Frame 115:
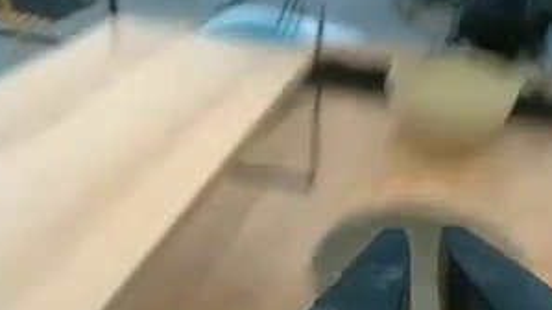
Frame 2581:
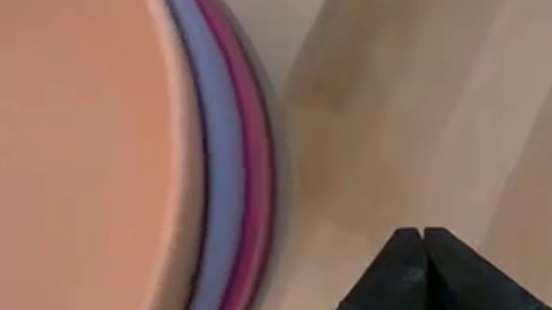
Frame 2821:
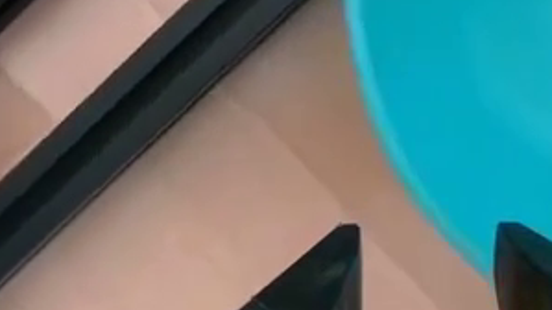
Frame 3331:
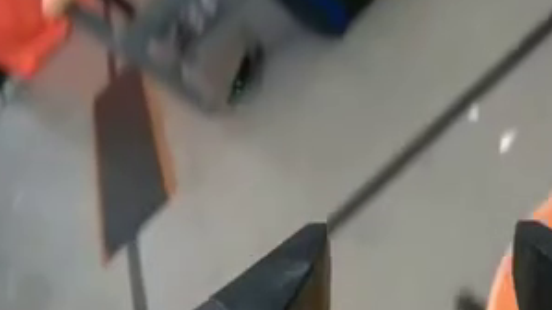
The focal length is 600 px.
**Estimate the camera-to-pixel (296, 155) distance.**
225.9 centimeters

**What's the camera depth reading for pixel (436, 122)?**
185.0 centimeters

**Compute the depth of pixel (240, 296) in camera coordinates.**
7.8 centimeters

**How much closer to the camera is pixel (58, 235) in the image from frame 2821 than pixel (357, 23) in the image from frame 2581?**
17.4 centimeters

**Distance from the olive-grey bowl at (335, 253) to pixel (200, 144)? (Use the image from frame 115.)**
12.5 centimeters

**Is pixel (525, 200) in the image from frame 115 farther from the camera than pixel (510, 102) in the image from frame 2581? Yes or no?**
yes

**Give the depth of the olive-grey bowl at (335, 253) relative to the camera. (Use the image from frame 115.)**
43.2 centimeters

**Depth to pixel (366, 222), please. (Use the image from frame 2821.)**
19.2 centimeters

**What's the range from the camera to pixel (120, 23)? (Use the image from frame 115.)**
57.6 centimeters

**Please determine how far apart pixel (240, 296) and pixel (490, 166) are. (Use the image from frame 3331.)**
165.9 centimeters

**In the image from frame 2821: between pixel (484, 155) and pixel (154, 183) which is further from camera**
pixel (154, 183)

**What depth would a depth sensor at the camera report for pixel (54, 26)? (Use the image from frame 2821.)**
19.1 centimeters

